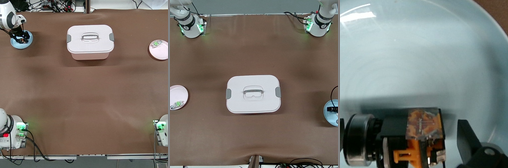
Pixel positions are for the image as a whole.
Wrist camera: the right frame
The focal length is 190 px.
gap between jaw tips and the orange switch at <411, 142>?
Roughly 4.5 centimeters.
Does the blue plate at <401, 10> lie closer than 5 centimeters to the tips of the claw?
No.
